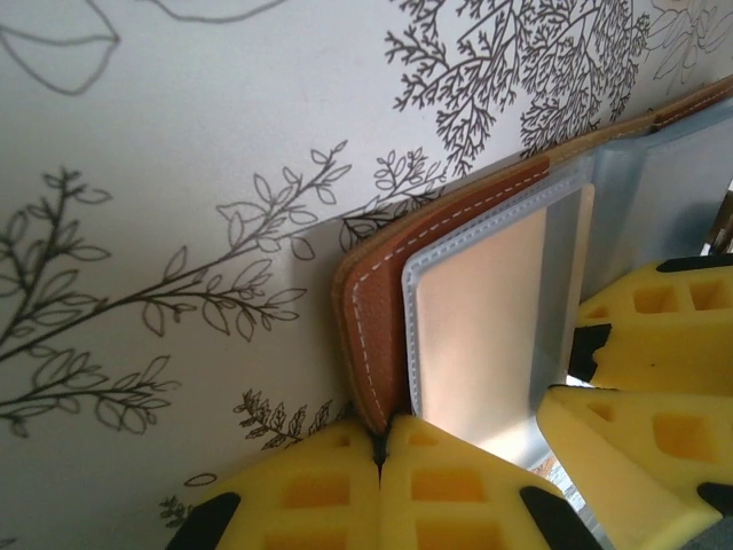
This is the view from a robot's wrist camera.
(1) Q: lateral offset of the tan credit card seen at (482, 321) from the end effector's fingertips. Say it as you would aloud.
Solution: Twenty-one millimetres to the right.
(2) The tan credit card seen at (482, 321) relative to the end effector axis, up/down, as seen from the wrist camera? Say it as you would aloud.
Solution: Twenty-four millimetres up.
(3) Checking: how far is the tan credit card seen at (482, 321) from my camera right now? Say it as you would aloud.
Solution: Ninety millimetres.
